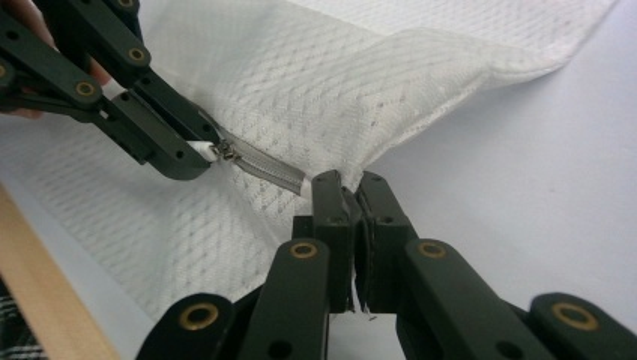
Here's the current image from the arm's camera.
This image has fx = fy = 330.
Question: How far is the spot at pixel column 66, row 66 to the dull grey metal zipper at column 268, row 165, in inches? Digits only.
Answer: 3.2

Question: How far is the spot at pixel column 361, row 255 to the spot at pixel column 141, row 218, in inches? Digits only.
Answer: 5.9

Question: How far is the spot at pixel column 200, row 261 to the spot at pixel column 516, row 299, in inches? Digits only.
Answer: 5.5

